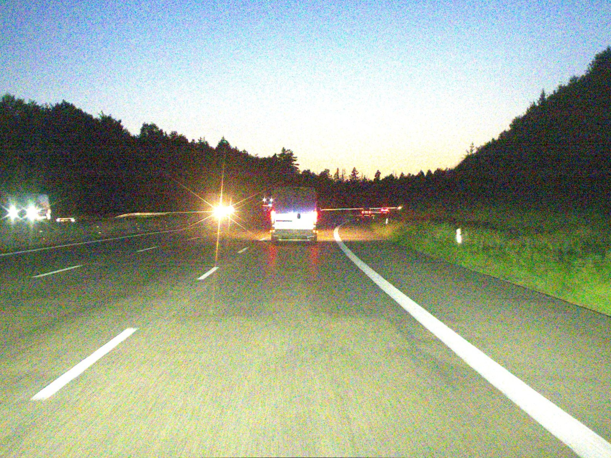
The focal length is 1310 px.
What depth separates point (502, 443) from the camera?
8807 millimetres

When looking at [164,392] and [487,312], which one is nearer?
[164,392]

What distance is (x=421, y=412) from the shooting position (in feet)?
33.5

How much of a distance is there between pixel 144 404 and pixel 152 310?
9553 millimetres

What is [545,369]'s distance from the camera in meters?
13.1

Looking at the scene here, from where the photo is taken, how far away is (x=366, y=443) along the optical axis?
28.8 feet

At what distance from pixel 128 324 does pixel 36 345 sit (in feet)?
9.29

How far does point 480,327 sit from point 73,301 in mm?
7126

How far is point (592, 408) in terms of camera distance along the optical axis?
1047cm

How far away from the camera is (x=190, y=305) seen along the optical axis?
2076 centimetres

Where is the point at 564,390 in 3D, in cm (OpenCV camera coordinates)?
(226, 140, 1145)

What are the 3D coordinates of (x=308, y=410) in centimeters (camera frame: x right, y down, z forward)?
(2, 140, 1015)

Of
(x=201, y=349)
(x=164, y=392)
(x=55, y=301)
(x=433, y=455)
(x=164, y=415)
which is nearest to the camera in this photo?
(x=433, y=455)

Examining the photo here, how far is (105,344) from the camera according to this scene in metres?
14.9

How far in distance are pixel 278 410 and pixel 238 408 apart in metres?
0.33

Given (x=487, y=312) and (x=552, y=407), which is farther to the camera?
(x=487, y=312)

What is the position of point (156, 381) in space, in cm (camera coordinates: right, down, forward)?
(-134, 136, 1174)

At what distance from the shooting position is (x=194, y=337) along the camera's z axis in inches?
618

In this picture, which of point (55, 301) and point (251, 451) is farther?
point (55, 301)

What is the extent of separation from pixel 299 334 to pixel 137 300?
6074 mm

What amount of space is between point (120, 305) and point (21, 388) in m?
9.49

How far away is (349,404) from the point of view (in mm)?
10464

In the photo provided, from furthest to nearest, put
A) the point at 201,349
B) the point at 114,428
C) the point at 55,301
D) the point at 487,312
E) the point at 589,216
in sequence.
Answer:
the point at 589,216 > the point at 55,301 > the point at 487,312 > the point at 201,349 > the point at 114,428
